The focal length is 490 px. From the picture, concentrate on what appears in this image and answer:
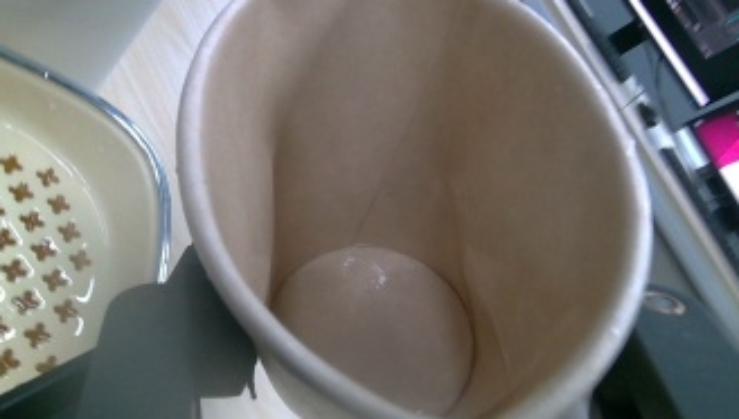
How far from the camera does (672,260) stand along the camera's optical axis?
1.462 meters

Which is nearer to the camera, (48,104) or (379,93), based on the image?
(379,93)

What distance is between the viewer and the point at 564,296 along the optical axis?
8.1 cm

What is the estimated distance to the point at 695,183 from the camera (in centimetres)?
162.4

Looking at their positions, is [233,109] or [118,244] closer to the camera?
[233,109]

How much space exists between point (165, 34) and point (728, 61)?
1673 mm

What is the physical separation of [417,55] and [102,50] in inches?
6.79

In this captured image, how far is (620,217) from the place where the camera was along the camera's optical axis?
72mm

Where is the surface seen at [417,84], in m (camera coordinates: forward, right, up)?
(0.100, 0.010, 0.026)

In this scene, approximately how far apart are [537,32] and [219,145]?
0.182ft

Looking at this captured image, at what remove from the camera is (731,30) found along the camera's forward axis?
1.473m

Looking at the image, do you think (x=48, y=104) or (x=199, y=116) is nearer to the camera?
(x=199, y=116)

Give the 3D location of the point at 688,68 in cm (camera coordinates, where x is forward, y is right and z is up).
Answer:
(155.6, 97.0, 43.3)

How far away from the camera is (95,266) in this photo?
171 mm

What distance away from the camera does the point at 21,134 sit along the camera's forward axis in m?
0.167

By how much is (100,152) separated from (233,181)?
0.126m

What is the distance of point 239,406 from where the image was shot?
0.301 meters

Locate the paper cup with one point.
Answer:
(415, 197)
